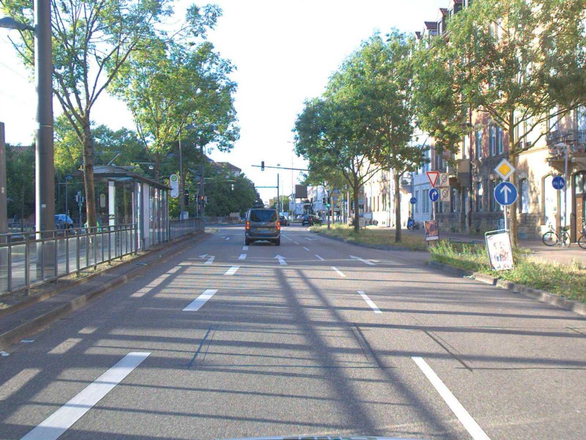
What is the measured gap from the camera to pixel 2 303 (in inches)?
341

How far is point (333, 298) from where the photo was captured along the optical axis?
11450mm

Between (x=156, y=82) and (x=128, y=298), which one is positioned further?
(x=156, y=82)

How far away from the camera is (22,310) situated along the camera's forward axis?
28.5 feet

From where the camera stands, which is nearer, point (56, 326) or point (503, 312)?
point (56, 326)

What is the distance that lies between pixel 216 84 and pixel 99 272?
17.0 metres

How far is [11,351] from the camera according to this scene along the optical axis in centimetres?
683

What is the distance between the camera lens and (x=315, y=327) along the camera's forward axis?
8465 millimetres

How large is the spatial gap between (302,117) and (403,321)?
33250mm

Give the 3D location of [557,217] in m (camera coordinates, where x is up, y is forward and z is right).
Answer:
(0.10, 31.26, 14.02)

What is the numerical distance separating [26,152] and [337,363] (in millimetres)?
38969

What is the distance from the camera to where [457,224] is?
150 feet

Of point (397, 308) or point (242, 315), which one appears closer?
point (242, 315)

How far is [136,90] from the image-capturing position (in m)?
26.5

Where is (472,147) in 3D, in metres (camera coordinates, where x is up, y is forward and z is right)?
(5.00, 42.71, 13.02)

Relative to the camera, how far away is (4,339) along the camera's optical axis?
6.94 m

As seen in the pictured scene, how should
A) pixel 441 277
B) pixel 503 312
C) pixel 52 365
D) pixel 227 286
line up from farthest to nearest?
pixel 441 277, pixel 227 286, pixel 503 312, pixel 52 365

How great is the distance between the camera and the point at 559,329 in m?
8.51

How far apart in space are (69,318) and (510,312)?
23.2 feet

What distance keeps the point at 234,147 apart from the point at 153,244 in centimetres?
2104

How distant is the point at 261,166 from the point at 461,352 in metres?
46.5

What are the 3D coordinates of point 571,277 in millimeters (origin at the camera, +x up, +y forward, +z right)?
(-1256, 13418, 6340)

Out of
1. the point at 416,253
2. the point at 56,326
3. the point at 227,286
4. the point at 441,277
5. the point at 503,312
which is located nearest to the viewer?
the point at 56,326
